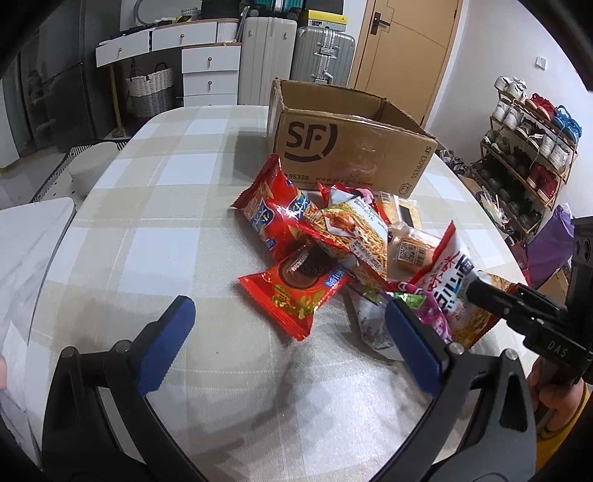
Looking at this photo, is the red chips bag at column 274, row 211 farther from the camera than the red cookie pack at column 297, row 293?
Yes.
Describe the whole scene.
Several colorful snack packets are piled on a table with a checked cover, in front of a brown box. Black gripper jaws with blue pads reach in from the bottom, and a second gripper held by a person is at the right. Suitcases, drawers, a wooden door and a rack of footwear are in the background.
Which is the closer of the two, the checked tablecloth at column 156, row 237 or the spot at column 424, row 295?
spot at column 424, row 295
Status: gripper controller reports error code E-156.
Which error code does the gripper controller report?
The gripper controller reports error code E-156.
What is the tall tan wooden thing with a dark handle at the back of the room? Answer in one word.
Door
